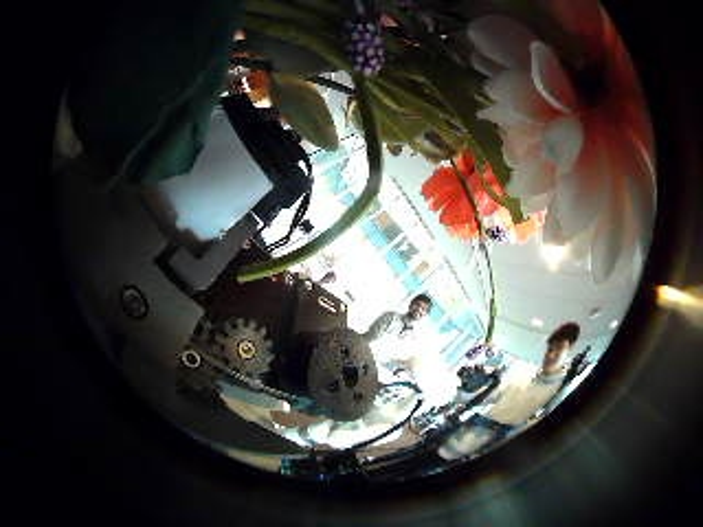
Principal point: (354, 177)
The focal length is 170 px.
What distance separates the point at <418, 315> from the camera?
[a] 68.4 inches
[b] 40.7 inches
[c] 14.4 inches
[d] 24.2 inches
b
